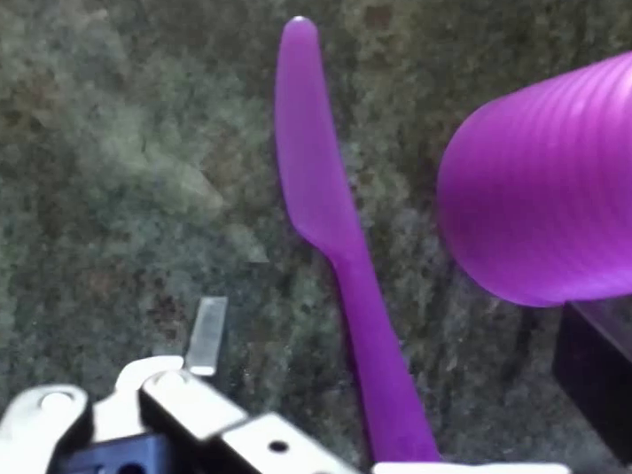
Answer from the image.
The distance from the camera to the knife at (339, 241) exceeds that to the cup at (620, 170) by 6.4 centimetres.
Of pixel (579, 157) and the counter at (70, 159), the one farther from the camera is the counter at (70, 159).
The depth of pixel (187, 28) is 21.4 centimetres.
